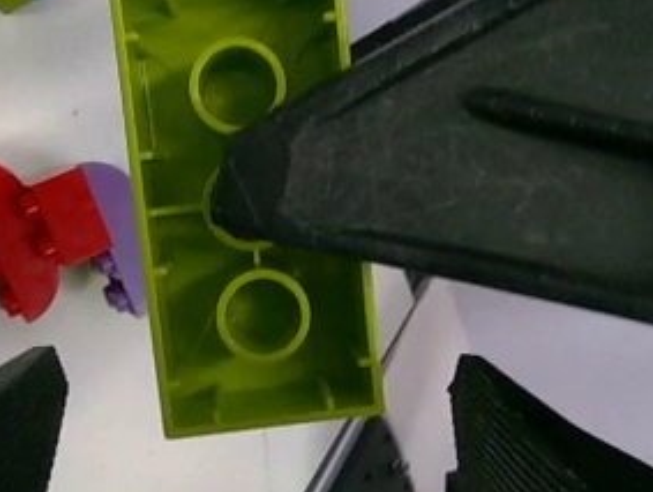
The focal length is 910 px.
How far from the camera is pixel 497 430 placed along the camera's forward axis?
0.114 m

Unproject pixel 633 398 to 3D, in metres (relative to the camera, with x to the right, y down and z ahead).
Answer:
(0.255, 0.127, 0.759)

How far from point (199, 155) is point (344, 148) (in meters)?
0.024

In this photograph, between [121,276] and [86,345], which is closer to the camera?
[121,276]

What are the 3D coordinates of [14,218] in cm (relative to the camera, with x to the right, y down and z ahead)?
(-11.3, -1.0, 32.3)

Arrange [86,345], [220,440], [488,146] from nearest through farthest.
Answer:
1. [488,146]
2. [86,345]
3. [220,440]

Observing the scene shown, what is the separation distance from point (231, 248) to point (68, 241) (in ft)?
0.667

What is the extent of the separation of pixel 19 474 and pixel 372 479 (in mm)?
465

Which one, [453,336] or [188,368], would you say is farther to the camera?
[453,336]

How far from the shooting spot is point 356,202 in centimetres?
11.6

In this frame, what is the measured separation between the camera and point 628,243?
0.410 feet

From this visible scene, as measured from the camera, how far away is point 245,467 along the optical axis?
472 mm

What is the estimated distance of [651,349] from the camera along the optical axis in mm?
734

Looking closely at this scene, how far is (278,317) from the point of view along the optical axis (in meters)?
0.130

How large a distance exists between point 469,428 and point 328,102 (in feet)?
0.172

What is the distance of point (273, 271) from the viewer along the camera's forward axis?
0.125 metres

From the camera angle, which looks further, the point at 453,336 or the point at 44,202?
the point at 453,336

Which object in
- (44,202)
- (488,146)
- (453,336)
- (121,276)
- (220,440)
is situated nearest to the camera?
(488,146)

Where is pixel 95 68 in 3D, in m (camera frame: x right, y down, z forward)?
(-0.111, -0.085, 0.429)

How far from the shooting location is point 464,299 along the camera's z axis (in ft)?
2.522

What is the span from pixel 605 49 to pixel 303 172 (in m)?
0.044

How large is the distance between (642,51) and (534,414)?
50 mm

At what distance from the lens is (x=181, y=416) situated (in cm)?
12.9
